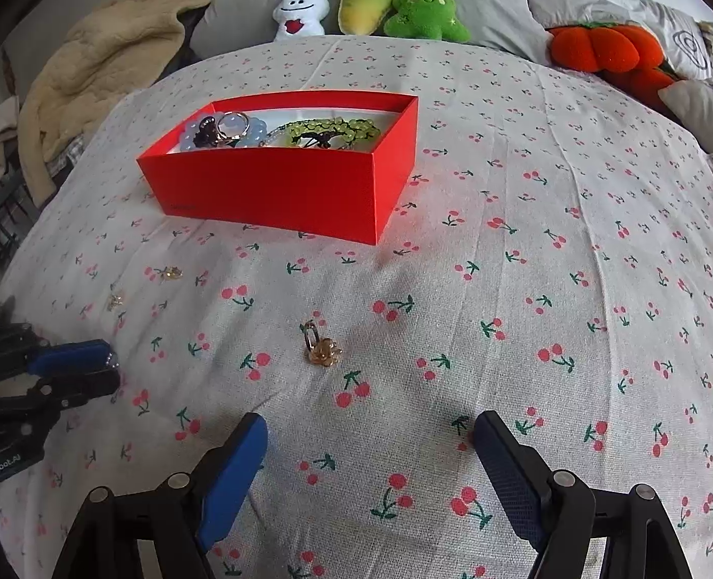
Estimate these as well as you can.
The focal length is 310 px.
Prompt: is the point at [252, 561] nearer to camera compared to the point at [361, 386]
True or false?
Response: true

Prompt: is the point at [281, 561] nearer to camera compared to the point at [177, 387]
True or false?
Response: true

Prompt: is the point at [605, 347] nearer to camera compared to the point at [191, 256]
True or false?
Response: true

Prompt: Estimate the true distance between the point at [281, 561] and the point at [177, 387].
Response: I'd say 90 millimetres.

Prompt: How much distance separates the camera from the point at [478, 312]?
Response: 134 millimetres.

Prompt: I'm wondering how far the point at [191, 256] is from the point at [605, 347].
Response: Around 239 millimetres, point to point.

